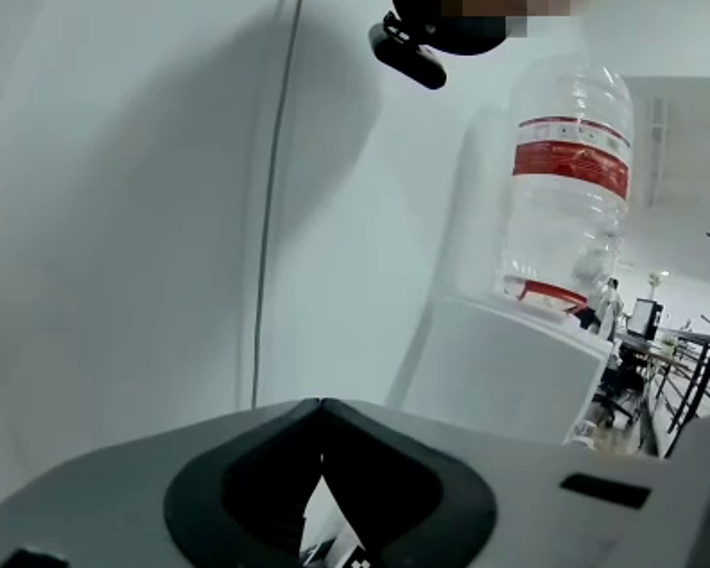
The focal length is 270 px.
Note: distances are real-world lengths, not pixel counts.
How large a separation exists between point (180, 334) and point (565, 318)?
1.710 ft

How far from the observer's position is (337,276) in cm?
34.5

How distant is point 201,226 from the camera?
0.232 meters

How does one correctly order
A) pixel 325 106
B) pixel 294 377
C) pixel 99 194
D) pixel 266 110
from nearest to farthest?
pixel 99 194
pixel 266 110
pixel 325 106
pixel 294 377

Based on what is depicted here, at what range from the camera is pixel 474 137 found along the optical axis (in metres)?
0.434

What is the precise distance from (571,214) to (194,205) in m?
0.521

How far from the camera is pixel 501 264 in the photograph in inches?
20.10

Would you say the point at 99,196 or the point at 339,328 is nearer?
the point at 99,196

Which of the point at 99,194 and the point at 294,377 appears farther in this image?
the point at 294,377

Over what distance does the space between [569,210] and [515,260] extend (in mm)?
140

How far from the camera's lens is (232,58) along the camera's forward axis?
0.195 m

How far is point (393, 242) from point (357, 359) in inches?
7.26

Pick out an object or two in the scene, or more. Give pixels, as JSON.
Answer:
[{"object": "water bottle", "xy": [571, 183]}]

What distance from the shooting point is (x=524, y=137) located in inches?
14.74

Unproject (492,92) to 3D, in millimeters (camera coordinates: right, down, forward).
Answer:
(280, -371, 441)

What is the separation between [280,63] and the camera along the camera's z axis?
223mm

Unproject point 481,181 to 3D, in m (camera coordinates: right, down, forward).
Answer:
(0.241, -0.189, 0.474)

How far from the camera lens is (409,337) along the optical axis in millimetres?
468
